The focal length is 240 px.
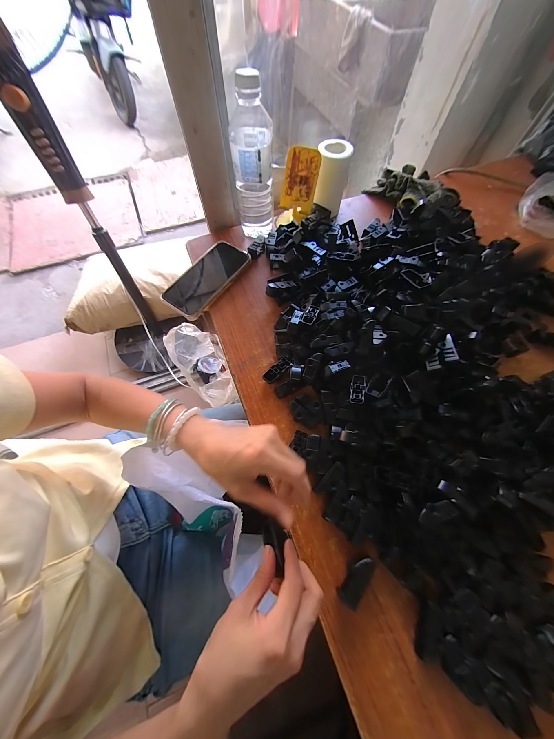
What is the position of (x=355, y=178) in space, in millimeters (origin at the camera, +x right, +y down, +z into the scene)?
(413, -1002, 1271)

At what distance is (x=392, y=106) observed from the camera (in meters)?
1.006

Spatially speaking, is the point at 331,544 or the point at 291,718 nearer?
the point at 331,544

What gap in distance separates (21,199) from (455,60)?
2.215m

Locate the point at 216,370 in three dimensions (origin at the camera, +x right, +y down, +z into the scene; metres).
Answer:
(-0.238, 0.004, 0.956)

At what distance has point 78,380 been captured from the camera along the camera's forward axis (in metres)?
0.292

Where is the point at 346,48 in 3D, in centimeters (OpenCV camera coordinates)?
(26.0, -119.1, 89.8)

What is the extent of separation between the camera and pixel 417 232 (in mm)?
453

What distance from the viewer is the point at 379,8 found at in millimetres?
1049

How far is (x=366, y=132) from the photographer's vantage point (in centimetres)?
109.1

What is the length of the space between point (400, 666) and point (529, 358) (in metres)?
0.441

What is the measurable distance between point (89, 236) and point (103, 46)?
1470mm

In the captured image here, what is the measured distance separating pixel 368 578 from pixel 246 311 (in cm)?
38.7

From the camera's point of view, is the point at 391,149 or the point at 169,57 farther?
the point at 391,149

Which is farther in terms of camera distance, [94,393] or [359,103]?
[359,103]

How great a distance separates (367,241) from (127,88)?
2424mm

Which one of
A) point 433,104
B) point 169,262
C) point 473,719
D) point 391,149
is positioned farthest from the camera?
point 169,262

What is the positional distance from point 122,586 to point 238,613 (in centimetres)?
18.7

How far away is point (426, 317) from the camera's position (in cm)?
34.2

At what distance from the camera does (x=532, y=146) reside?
0.602 m

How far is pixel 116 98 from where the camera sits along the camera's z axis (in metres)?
1.752

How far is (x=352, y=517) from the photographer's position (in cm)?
27.6

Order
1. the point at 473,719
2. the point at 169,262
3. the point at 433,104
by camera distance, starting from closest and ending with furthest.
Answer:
the point at 473,719, the point at 433,104, the point at 169,262
